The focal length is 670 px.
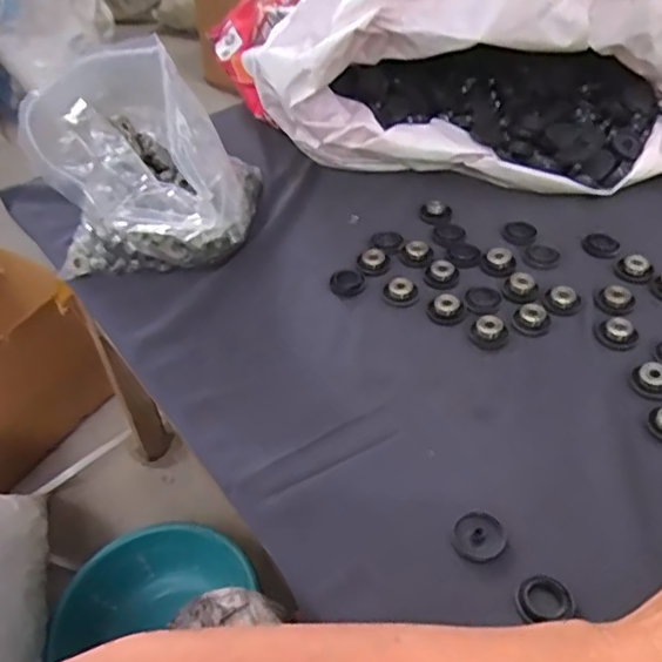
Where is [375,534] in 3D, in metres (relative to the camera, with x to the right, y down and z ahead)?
(0.029, 0.135, 0.447)

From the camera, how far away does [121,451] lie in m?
1.080

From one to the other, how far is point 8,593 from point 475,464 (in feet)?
1.856

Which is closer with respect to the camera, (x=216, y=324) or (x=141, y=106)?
(x=216, y=324)

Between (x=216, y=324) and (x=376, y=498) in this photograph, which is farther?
(x=216, y=324)

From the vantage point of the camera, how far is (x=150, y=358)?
1.870ft

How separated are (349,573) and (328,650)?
0.120m

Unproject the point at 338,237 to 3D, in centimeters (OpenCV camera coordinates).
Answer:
(0.8, -9.5, 68.3)

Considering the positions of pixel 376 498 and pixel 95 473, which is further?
pixel 95 473

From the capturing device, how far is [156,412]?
1.031 metres

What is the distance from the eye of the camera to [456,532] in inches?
17.56

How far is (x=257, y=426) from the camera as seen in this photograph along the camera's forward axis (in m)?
0.510

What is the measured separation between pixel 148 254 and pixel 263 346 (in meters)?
0.154

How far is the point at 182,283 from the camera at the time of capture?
0.641 meters

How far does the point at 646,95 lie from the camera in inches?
28.25

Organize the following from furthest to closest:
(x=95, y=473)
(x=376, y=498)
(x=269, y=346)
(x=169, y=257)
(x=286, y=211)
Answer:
(x=95, y=473) → (x=286, y=211) → (x=169, y=257) → (x=269, y=346) → (x=376, y=498)

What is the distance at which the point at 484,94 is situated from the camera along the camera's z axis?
2.509 ft

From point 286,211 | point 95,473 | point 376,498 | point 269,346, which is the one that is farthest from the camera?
point 95,473

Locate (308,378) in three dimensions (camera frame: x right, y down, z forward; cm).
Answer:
(-1.9, 3.8, 54.5)

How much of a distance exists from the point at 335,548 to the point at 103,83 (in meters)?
0.469

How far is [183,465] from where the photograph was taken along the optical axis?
106.5cm

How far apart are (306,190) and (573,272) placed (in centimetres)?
30.2

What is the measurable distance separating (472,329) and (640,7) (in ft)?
1.142
